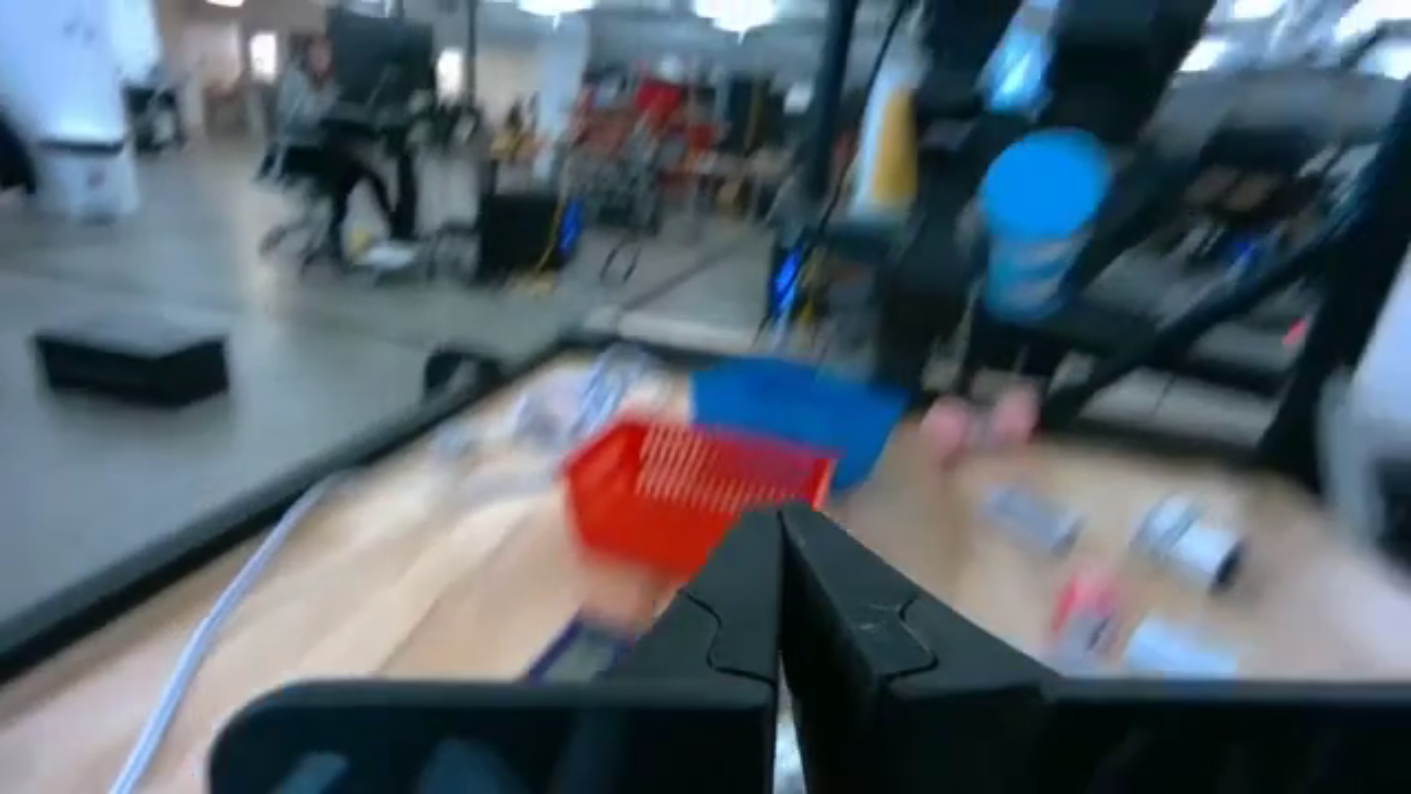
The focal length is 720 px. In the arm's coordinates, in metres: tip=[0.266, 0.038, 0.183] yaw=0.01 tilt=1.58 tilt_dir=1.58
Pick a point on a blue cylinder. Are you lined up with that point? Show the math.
Blue cylinder: pixel (1046, 184)
Spot straight below the gripper: below the picture
Gap right in the picture ≈ 0.114 m
Gap up in the picture ≈ 0.190 m
Picture right, in the arm's axes = (cos(yaw), sin(yaw)) = (cos(0.01), sin(0.01)) = (1.000, 0.010)
Picture up, in the arm's axes = (-sin(yaw), cos(yaw)) = (-0.010, 1.000)
Move = gap right × picture right + gap up × picture up = 0.114 × (1.000, 0.010) + 0.190 × (-0.010, 1.000) = (0.112, 0.191) m
Target = tip + move = (0.266, 0.038) + (0.112, 0.191) = (0.378, 0.229) m
Length of the move = √(0.112² + 0.191²) = 0.221 m
Lined up (within 0.02 m)? 0.221 ≥ 0.02, so no
